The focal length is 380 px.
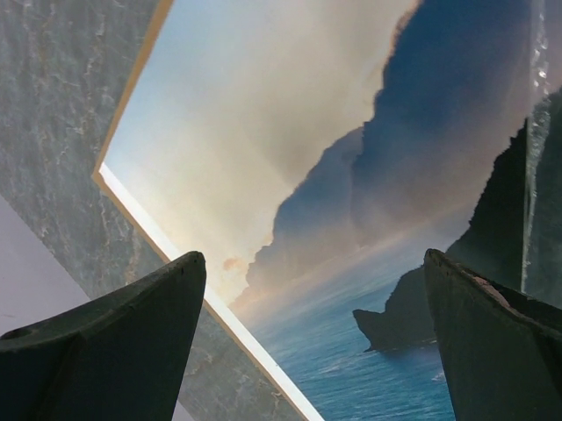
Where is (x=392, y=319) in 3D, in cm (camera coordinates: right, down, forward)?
(5.9, 5.7, 19.3)

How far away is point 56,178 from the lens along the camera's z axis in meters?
0.337

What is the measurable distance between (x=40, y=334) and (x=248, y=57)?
0.138m

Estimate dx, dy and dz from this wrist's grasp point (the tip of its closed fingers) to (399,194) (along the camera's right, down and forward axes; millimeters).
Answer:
(39, -26, 11)

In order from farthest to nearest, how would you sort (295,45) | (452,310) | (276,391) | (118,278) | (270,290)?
(118,278)
(276,391)
(270,290)
(295,45)
(452,310)

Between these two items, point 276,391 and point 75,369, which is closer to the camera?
point 75,369

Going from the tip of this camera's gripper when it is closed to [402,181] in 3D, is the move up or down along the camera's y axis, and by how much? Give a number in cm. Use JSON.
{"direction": "up", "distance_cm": 3.2}

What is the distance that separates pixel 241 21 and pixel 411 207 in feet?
0.360

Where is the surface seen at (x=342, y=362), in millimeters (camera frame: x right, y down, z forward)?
(38, 94, 231)

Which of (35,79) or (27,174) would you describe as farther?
(27,174)

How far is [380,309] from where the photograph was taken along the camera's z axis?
0.639 ft

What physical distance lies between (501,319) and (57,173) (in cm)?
34.8

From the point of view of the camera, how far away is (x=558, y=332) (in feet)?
0.217

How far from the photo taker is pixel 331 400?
0.838 ft

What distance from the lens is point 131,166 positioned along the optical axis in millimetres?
259

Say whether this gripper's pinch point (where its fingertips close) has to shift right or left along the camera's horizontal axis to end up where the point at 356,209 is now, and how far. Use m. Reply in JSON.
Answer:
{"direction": "right", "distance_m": 0.023}

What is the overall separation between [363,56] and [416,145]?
0.131ft

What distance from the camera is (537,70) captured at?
113 millimetres

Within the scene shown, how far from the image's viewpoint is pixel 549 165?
123mm

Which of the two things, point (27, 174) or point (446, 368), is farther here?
point (27, 174)

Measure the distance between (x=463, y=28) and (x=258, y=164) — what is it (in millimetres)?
112

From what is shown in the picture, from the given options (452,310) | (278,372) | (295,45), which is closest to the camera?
(452,310)

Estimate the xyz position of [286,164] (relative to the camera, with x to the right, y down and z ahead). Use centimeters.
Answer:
(0.3, -2.3, 18.8)

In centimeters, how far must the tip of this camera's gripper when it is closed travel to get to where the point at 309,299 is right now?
8.1

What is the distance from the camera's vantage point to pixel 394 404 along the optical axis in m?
0.222

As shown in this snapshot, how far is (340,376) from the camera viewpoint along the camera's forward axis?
0.783 ft

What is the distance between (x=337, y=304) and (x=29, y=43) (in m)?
0.266
